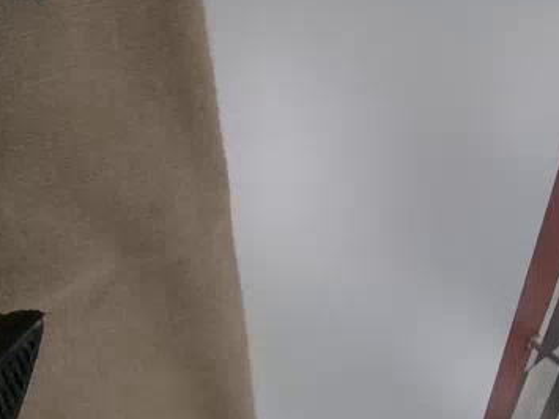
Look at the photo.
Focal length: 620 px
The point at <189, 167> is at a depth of 31 centimeters.
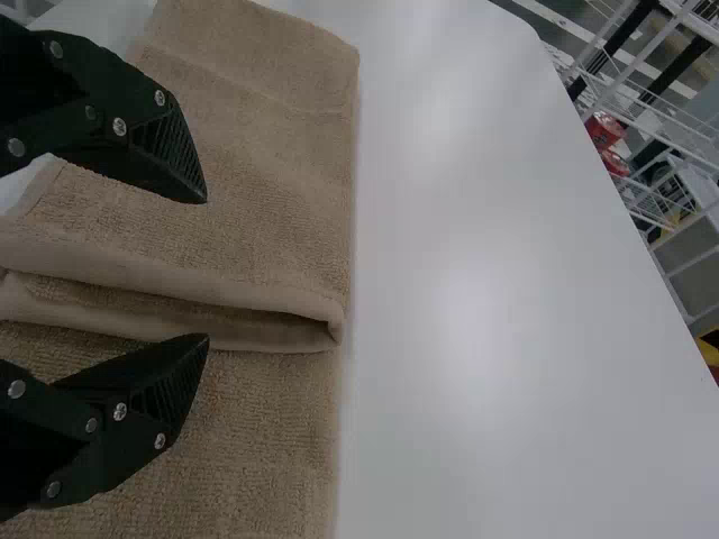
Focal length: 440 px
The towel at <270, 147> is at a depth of 31 centimeters.
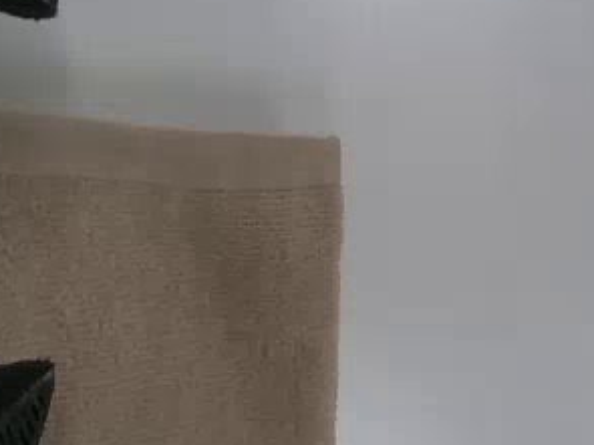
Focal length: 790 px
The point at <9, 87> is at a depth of 22 centimeters.
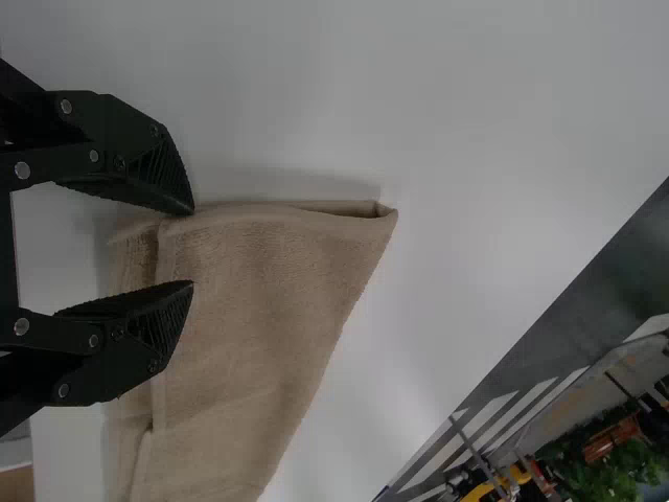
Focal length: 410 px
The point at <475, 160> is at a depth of 30 centimeters.
